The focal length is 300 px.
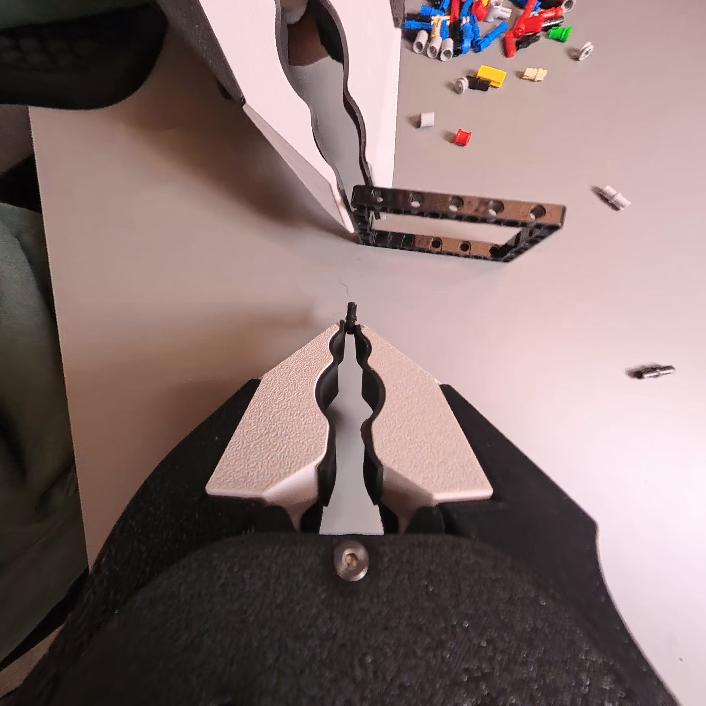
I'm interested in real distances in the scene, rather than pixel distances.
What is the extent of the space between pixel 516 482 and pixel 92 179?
0.980 feet

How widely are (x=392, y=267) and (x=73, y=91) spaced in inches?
10.00

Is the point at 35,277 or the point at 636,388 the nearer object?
the point at 636,388

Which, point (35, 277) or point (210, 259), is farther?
point (35, 277)

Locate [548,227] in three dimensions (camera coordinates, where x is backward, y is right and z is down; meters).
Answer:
(-0.122, 0.081, -0.052)

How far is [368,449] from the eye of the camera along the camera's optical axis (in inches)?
2.91

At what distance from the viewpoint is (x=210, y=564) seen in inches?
1.93

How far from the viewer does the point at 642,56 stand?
0.18 m

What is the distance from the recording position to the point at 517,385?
6.40 inches

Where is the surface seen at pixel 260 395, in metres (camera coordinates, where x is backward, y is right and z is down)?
(-0.090, -0.028, 0.013)

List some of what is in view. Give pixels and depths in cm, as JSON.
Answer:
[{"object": "loose black pin", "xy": [651, 371], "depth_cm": 15.3}, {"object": "grey pin", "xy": [618, 198], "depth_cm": 16.7}, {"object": "small black pin", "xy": [350, 311], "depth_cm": 14.6}]

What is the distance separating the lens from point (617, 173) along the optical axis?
174mm

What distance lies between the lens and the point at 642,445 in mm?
153

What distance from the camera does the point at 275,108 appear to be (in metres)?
0.12

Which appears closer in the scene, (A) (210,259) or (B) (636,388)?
(B) (636,388)

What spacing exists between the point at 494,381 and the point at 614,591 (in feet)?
0.37

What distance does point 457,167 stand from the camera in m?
0.18

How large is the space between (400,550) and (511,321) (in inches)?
5.98
